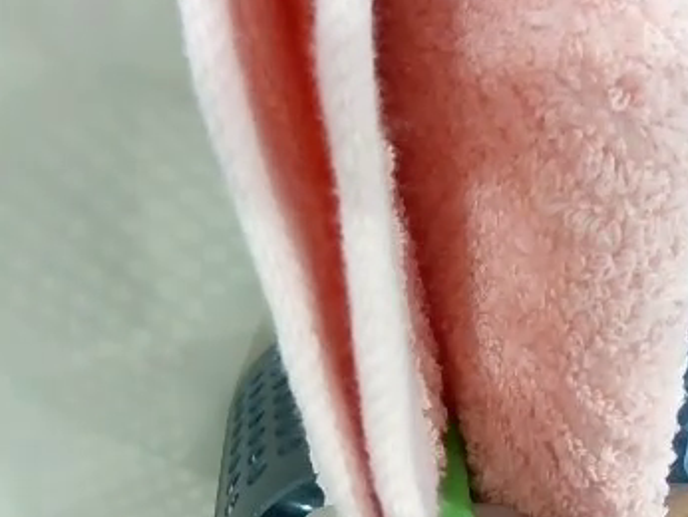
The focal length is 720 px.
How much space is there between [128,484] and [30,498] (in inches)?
3.33

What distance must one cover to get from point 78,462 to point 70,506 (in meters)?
0.045

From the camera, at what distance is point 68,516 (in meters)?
0.533

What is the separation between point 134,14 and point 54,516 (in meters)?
0.390

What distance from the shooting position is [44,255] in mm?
466

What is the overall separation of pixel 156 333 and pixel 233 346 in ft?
0.187

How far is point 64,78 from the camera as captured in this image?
434 millimetres

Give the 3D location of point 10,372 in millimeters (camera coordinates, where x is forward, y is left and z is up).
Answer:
(487, 245, -83)

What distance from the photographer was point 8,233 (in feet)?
1.497

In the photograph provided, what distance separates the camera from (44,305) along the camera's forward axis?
0.477 meters

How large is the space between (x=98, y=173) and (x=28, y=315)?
0.115m

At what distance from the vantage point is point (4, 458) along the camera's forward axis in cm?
50.6

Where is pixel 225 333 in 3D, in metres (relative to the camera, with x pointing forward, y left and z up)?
(0.509, 0.085, -0.053)

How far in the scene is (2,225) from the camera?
454 millimetres

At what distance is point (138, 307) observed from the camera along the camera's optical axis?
0.491 m

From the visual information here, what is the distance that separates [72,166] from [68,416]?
0.618 ft

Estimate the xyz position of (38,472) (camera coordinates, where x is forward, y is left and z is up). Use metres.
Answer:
(0.516, 0.242, -0.166)

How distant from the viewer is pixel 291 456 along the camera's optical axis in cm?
33.5
